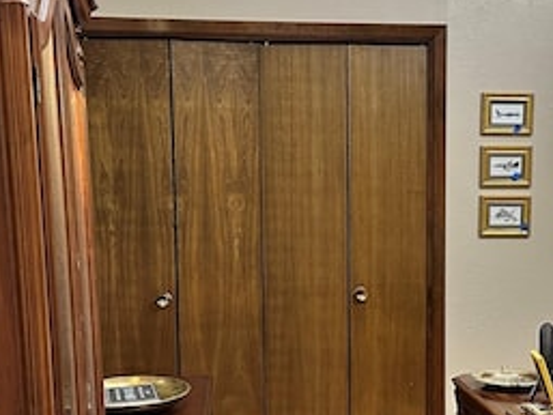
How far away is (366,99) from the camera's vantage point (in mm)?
4130

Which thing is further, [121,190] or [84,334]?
[121,190]

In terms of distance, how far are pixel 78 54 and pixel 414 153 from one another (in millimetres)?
2409

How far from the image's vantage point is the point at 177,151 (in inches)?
161

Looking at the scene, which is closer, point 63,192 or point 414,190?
point 63,192

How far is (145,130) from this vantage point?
13.4ft

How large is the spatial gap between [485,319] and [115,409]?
2133 mm

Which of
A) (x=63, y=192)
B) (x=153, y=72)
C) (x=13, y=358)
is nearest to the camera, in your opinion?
(x=13, y=358)

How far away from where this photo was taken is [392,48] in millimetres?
4127

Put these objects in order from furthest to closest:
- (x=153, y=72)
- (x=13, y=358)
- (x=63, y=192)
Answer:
(x=153, y=72) → (x=63, y=192) → (x=13, y=358)

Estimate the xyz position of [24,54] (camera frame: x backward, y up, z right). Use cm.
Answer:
(-120, 19, -31)

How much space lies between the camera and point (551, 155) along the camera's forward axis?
4138mm

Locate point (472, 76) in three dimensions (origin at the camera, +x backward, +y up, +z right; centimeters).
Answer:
(-410, 58, 87)

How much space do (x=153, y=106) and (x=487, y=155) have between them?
148 centimetres

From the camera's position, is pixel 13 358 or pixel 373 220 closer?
pixel 13 358

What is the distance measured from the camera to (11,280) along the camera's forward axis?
1.20 m

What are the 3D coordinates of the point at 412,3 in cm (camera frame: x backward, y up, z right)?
(-408, 89, 60)

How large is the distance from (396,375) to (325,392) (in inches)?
13.3

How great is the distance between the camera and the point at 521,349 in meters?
4.20

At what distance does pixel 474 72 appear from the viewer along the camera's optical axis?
161 inches

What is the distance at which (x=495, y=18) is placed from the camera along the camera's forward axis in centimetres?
410

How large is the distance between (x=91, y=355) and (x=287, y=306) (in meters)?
2.34

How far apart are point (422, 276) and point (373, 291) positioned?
24 cm
